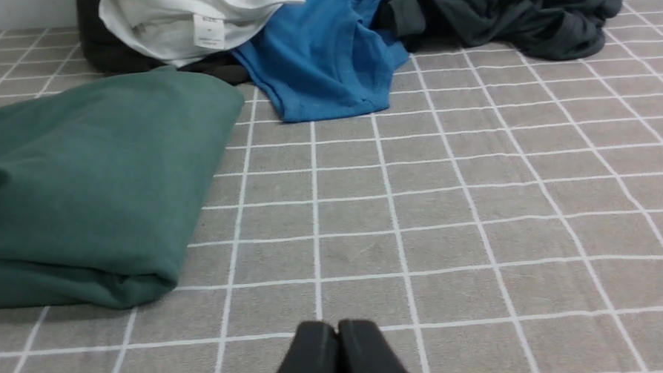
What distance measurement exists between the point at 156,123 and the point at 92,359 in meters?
0.152

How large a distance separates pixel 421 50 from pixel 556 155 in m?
0.212

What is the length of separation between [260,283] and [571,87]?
12.86 inches

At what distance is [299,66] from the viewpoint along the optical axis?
56.4 centimetres

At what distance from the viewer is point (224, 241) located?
0.395m

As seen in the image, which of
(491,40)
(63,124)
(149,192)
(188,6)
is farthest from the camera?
(491,40)

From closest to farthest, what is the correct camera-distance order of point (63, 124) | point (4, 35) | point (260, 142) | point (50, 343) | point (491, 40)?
1. point (50, 343)
2. point (63, 124)
3. point (260, 142)
4. point (491, 40)
5. point (4, 35)

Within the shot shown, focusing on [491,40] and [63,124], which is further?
[491,40]

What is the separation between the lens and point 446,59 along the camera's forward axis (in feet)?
2.004

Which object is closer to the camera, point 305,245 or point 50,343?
point 50,343

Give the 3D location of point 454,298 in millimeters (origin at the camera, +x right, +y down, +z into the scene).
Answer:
(63, 57, 345)

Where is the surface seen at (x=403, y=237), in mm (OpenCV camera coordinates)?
(42, 30, 390)

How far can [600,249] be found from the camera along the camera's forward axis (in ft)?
1.226

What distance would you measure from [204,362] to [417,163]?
0.212 m

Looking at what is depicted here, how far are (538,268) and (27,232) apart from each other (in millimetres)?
266

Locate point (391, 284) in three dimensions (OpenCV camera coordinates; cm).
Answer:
(3.2, 5.2, 35.5)

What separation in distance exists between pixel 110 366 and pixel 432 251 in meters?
0.179

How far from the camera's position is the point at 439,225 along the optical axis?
39.9 centimetres

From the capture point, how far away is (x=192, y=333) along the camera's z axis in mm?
331

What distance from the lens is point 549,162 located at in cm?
45.5

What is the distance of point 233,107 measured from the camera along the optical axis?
1.578 feet

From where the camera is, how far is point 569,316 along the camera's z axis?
0.331m

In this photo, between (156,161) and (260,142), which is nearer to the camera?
(156,161)
